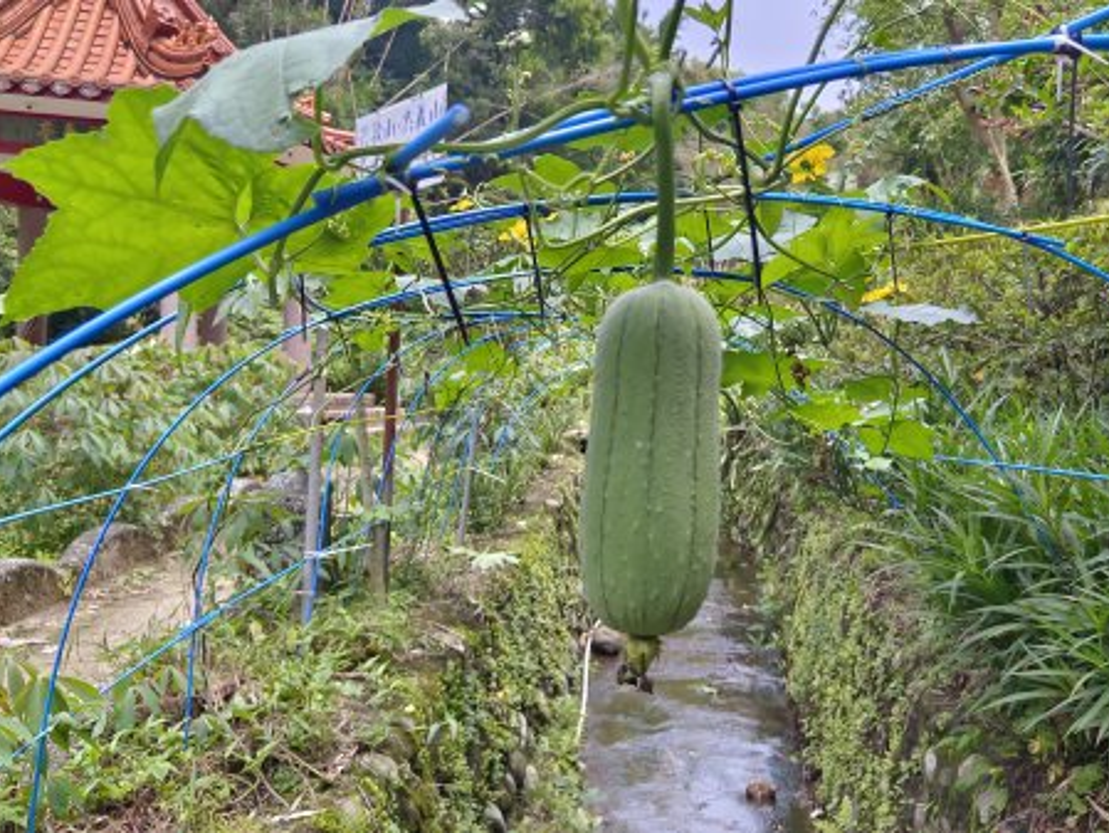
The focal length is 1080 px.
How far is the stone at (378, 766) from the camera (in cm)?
263.5
